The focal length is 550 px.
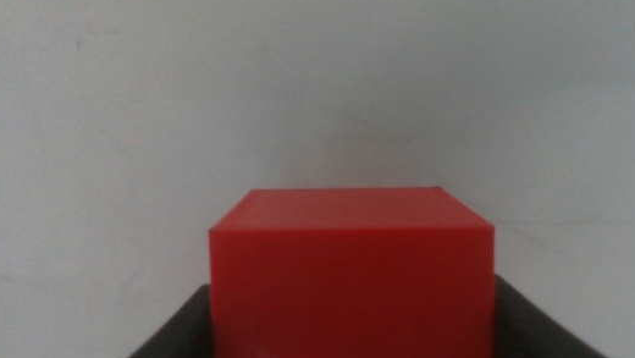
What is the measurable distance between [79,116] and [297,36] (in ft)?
0.229

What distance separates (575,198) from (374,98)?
0.073m

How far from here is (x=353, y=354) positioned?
0.096m

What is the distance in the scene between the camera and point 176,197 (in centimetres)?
17.1

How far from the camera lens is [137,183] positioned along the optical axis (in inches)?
6.73

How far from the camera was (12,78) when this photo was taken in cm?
16.8

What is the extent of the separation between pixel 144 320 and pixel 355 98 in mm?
95

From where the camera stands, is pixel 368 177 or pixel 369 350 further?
pixel 368 177

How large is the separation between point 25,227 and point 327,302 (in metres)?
0.117

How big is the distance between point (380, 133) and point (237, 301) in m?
0.090

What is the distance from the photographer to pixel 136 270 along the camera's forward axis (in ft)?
0.564

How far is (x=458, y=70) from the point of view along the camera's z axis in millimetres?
173

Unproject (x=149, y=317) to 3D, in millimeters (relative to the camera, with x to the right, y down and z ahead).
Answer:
(-52, 43, 173)

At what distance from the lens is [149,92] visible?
170 millimetres

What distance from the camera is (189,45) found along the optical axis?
0.558ft

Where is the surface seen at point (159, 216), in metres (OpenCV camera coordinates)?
(-0.048, 0.012, 0.171)

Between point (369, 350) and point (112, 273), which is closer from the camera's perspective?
point (369, 350)

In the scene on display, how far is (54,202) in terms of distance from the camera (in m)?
0.170

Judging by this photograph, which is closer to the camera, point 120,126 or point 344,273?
point 344,273

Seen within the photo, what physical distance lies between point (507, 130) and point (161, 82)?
10.8 centimetres

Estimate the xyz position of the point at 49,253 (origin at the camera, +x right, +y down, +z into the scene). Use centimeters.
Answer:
(-8.1, 2.3, 17.1)
